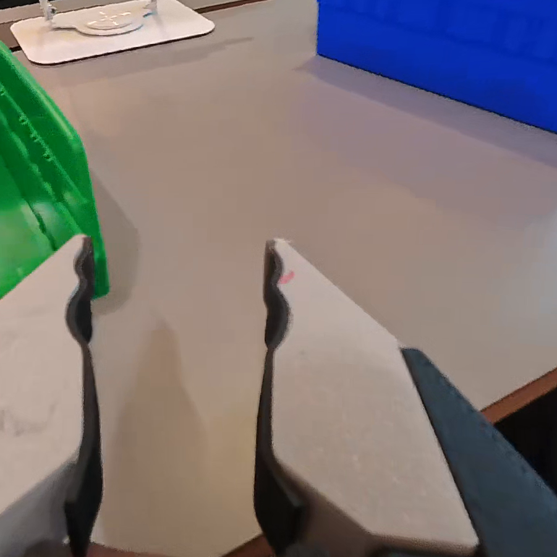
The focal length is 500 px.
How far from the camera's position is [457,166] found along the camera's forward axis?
0.401 metres

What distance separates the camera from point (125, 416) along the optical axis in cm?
21.9

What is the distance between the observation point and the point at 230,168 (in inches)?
14.93

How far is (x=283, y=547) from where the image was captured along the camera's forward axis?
0.254 ft

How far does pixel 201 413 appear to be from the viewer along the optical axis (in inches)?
8.90

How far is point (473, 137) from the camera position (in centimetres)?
43.6

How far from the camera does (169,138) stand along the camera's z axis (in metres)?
0.406

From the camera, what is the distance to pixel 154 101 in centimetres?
45.7

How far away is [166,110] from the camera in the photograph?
17.41 inches
